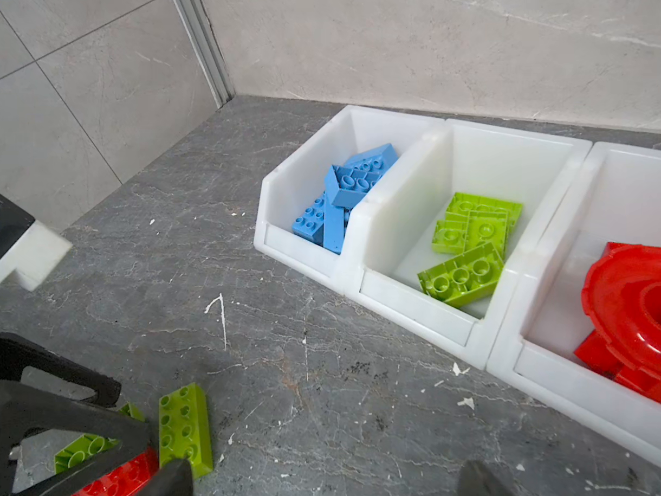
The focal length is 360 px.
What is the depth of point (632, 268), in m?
0.234
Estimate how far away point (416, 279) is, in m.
0.333
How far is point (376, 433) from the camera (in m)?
0.259
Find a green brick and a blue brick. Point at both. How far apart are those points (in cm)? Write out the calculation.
Green brick: pixel (183, 406), depth: about 28.3 cm
Blue brick: pixel (346, 182), depth: about 34.6 cm
Difference in the image plane: about 21.9 cm
Depth difference = 34.6 - 28.3 = 6.3 cm
Straight-line distance = sqrt(difference in the image plane^2 + depth difference^2) = sqrt(21.9^2 + 6.3^2) = 22.8 cm
